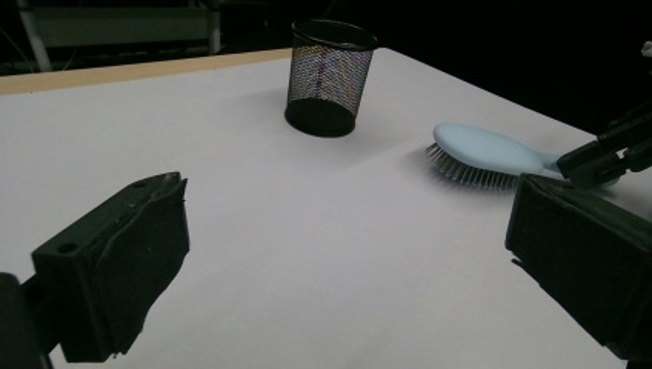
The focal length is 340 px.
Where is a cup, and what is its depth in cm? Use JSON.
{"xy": [334, 46], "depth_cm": 29.9}
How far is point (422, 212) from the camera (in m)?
0.29
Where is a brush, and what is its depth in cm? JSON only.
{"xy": [479, 157], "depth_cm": 30.2}
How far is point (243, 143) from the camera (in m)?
0.33
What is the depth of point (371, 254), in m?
0.24
